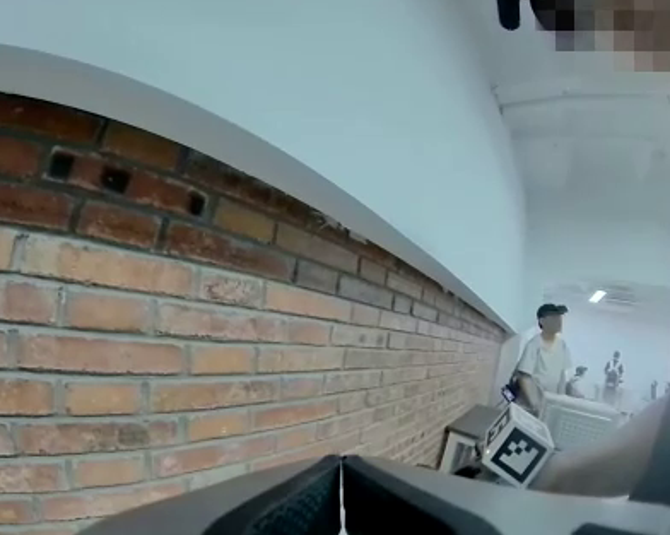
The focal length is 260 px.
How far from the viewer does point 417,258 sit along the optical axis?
2.172 feet

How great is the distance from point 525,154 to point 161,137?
9.778 feet

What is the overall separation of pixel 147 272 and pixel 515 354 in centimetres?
312.1

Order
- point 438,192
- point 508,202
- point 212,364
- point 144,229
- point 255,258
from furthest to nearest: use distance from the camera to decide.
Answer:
point 508,202
point 438,192
point 255,258
point 212,364
point 144,229

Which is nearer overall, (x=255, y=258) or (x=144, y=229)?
(x=144, y=229)

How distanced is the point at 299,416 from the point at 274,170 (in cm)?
47.2

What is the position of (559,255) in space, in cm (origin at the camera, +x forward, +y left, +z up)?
(239.2, -246.3, 26.2)

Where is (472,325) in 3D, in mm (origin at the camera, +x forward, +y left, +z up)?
(1432, -838, -322)

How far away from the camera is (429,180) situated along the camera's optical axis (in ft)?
2.049

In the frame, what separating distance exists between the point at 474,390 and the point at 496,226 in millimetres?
1183

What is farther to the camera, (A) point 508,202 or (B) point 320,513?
(A) point 508,202

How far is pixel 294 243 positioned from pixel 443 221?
414 millimetres

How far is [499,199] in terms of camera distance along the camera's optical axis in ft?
4.365

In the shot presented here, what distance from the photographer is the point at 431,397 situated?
3.297ft

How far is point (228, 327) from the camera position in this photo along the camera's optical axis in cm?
39.5

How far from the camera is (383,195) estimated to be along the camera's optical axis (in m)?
0.475

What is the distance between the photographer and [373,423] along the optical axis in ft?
2.244

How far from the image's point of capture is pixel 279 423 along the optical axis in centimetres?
44.7

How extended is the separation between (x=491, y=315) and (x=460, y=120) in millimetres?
1112

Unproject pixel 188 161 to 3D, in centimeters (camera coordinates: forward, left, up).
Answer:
(36.4, 21.7, 16.9)

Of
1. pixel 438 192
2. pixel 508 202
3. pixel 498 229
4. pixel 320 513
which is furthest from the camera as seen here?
pixel 508 202

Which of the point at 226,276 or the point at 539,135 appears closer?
the point at 226,276

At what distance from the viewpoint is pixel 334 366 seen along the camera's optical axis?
1.871 ft
